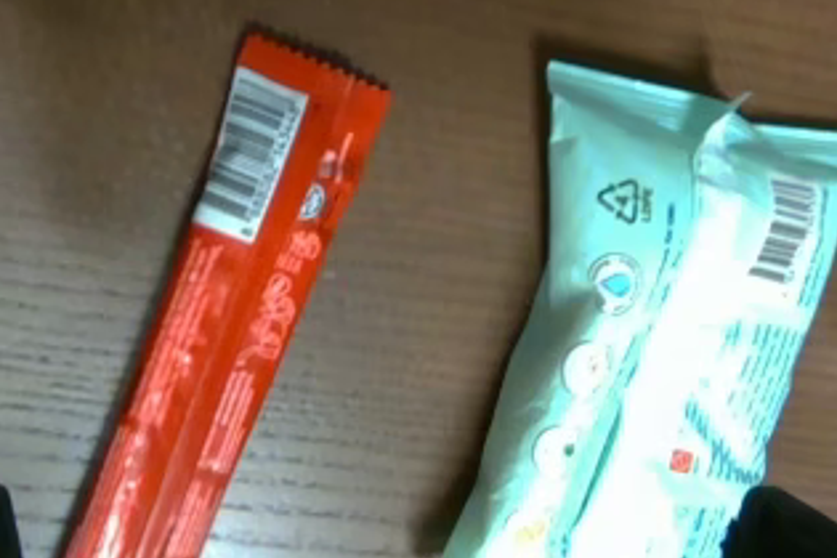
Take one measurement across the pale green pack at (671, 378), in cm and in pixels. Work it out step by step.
Physical span ≈ 6.5 cm
Endpoints: (519, 343), (780, 404)
Span in the image = √((780 - 519)² + (404 - 343)²) = 268 px
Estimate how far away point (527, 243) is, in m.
0.202
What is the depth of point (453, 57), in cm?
19.0
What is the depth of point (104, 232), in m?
0.182
